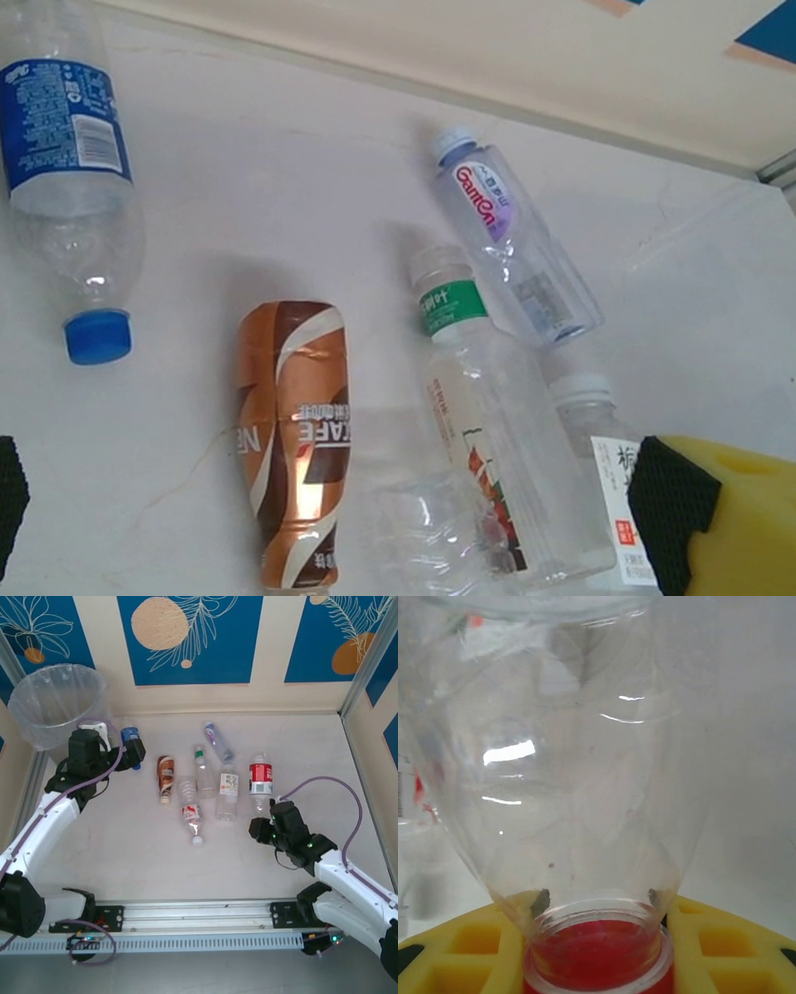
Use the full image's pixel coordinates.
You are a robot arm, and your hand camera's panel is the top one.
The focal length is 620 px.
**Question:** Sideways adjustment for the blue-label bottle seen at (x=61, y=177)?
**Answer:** My estimate is 13.2 centimetres to the left.

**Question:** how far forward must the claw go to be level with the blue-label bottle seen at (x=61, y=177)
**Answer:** 22.8 centimetres forward.

